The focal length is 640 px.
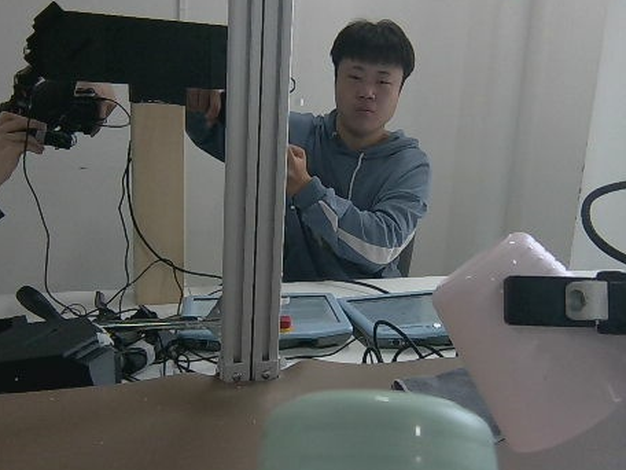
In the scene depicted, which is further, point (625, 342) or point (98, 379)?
point (98, 379)

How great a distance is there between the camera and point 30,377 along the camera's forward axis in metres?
0.707

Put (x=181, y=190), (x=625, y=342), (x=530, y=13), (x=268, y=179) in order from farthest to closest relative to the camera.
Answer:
(x=530, y=13) > (x=181, y=190) > (x=268, y=179) > (x=625, y=342)

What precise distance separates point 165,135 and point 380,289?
0.546 meters

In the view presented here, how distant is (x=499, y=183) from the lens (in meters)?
2.651

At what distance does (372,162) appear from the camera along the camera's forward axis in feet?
5.179

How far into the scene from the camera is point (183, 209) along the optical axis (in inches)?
49.42

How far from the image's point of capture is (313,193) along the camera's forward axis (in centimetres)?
129.7

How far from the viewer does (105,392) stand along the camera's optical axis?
2.226 feet

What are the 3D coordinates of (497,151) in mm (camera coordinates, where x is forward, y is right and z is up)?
(2650, 767, 345)

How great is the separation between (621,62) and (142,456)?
226.8cm

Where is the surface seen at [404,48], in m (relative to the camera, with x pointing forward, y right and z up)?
(1.501, 0.213, 0.434)

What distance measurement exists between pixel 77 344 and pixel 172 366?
251mm

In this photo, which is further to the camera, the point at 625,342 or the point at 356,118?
the point at 356,118

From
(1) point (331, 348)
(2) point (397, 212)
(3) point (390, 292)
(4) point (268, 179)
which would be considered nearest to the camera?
(4) point (268, 179)

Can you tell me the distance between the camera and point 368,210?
1575mm

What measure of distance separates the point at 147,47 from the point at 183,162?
21.7 cm

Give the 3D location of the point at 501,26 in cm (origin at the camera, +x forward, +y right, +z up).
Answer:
(256.6, 75.5, 83.2)

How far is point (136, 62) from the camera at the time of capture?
3.836ft

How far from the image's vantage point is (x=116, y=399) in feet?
2.172

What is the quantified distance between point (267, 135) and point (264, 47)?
8.6cm

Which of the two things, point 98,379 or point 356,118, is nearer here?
point 98,379

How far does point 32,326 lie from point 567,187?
2.049 meters
